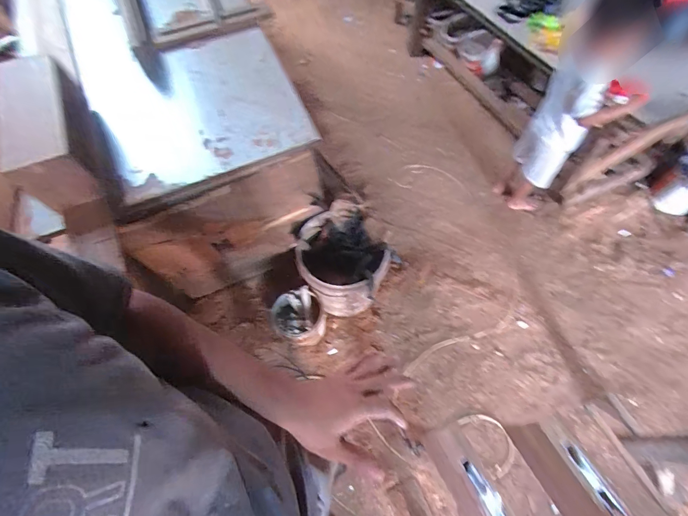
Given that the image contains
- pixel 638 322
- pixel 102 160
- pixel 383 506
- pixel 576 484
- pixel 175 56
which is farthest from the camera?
pixel 638 322

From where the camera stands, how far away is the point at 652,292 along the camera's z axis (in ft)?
4.676

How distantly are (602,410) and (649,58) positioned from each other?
117.4 centimetres

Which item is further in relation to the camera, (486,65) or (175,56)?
(486,65)

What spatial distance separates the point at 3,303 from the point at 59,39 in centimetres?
123.4

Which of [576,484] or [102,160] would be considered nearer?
[576,484]

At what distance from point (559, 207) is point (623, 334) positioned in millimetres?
569

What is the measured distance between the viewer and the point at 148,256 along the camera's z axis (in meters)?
1.080

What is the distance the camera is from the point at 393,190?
1730mm

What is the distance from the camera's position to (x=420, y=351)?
4.523ft

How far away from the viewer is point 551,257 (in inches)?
59.67

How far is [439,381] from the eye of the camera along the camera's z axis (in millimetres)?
1318

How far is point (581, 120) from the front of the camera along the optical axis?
41.75 inches

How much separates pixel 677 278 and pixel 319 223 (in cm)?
146.4

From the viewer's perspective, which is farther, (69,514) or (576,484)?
(576,484)

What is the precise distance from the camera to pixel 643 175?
1471 millimetres

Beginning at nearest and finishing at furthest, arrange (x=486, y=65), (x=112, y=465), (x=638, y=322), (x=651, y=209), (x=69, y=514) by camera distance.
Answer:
(x=69, y=514) → (x=112, y=465) → (x=638, y=322) → (x=651, y=209) → (x=486, y=65)

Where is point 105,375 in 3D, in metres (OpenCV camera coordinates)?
(-0.146, 0.072, 0.217)

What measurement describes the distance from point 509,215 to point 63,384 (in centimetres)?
175.0

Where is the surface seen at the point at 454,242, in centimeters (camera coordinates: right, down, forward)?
(50.6, -7.1, 162.5)

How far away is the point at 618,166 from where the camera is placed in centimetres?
141.7

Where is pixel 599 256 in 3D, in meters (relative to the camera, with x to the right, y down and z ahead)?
(1.087, -0.008, 1.510)

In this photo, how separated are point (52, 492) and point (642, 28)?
131.5cm
